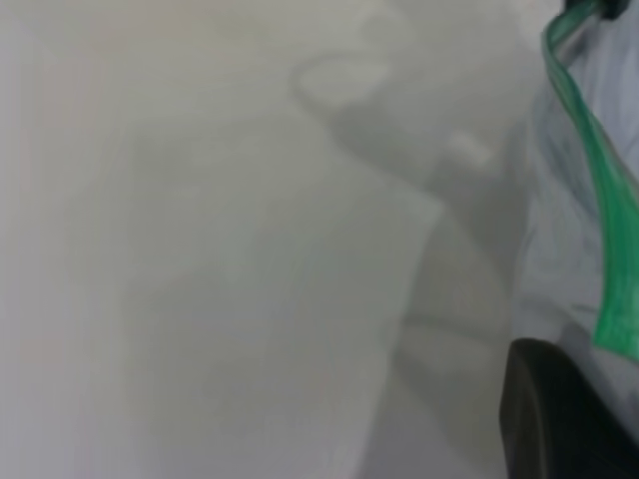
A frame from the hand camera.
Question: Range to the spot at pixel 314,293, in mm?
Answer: 303

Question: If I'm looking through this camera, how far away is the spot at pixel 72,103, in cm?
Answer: 35.2

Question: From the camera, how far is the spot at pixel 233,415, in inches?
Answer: 10.9

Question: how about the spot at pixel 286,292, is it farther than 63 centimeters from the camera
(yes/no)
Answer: no

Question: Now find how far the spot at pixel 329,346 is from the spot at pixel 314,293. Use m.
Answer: 0.028

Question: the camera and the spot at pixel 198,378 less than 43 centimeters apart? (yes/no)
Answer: yes

